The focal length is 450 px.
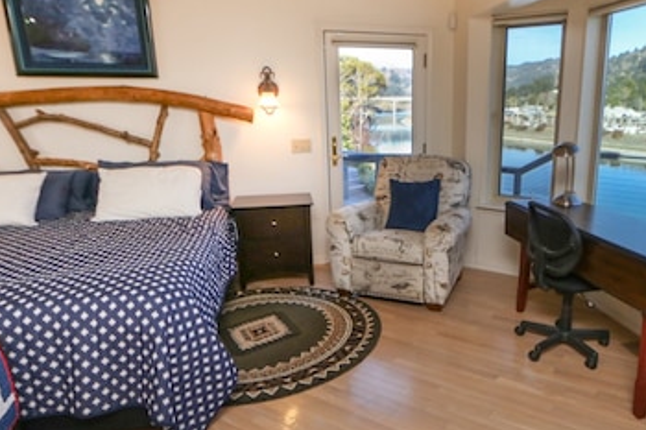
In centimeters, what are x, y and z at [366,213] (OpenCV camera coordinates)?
(37, -1, 344)

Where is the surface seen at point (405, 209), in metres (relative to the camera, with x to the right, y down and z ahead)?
(0.67, -0.04, 3.40)

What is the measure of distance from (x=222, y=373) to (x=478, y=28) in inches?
119

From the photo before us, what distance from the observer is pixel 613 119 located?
272 cm

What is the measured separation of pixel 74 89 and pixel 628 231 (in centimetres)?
381

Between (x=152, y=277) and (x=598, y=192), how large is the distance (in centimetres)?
282

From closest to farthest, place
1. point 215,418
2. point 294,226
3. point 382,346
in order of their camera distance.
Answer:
point 215,418 → point 382,346 → point 294,226

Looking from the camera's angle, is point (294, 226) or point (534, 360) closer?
point (534, 360)

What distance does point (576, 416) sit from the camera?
1.87 meters

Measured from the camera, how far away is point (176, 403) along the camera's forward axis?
201 cm

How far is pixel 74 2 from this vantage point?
3.55m

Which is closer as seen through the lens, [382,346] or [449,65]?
[382,346]

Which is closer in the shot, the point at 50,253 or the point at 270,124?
the point at 50,253

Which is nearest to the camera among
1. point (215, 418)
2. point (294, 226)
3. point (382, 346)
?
point (215, 418)

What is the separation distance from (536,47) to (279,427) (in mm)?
3109

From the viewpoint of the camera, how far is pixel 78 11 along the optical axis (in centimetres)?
356

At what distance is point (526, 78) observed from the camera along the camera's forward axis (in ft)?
10.8

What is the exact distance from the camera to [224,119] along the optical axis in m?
3.81

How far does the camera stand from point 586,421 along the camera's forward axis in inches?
71.8

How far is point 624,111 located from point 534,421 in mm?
2084

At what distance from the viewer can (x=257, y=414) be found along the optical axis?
7.20 ft

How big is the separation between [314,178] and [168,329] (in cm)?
218

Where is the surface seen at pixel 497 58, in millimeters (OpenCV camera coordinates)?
(1436, -1277, 3416)
